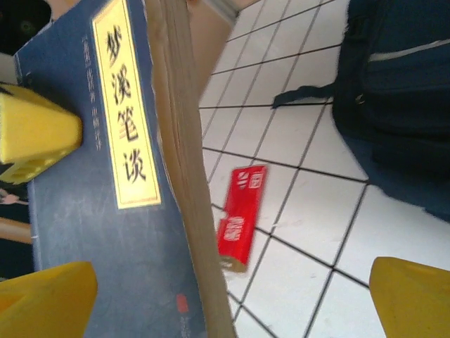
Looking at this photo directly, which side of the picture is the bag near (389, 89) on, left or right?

right

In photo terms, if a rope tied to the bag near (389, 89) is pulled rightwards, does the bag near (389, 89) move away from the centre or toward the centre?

away from the centre

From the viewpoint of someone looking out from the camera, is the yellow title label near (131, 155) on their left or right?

left

